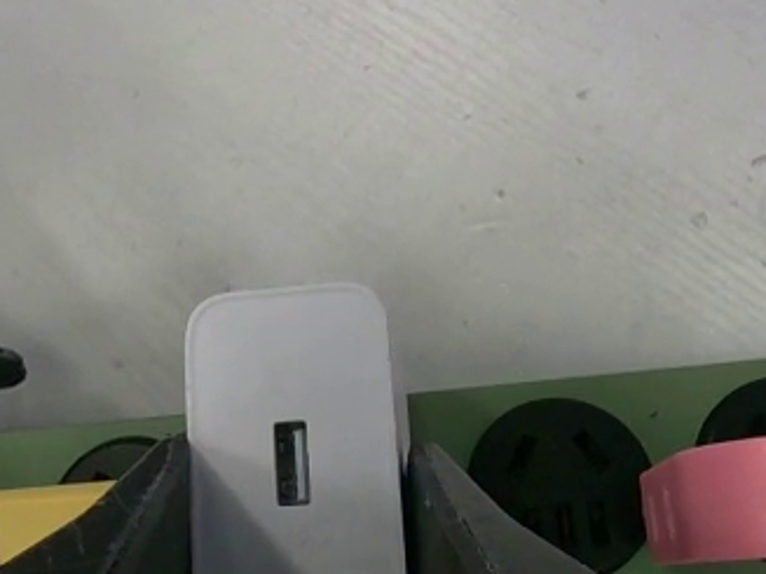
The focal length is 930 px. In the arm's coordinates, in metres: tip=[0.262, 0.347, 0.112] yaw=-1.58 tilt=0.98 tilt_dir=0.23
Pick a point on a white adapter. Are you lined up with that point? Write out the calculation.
White adapter: pixel (296, 404)
Where the gripper would land if lowered straight down: (303, 465)
Offset right in the image ≈ 0.003 m
Offset up in the image ≈ 0.010 m
Image right, in the arm's axes = (cos(yaw), sin(yaw)) = (cos(-1.58), sin(-1.58)) = (-0.009, -1.000)
Image up, in the arm's axes = (-sin(yaw), cos(yaw)) = (1.000, -0.009)
Move = offset right · image right + offset up · image up = 0.003 · (-0.009, -1.000) + 0.010 · (1.000, -0.009) = (0.010, -0.003) m
Target = tip + move = (0.262, 0.347) + (0.010, -0.003) = (0.272, 0.344) m
Distance to move = √(0.010² + (-0.003)²) = 0.010 m
Lined up (within 0.02 m)? 0.010 < 0.02, so yes
